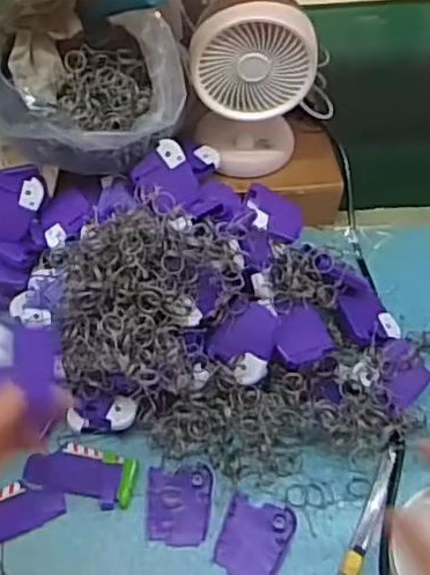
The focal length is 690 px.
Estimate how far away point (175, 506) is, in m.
0.547
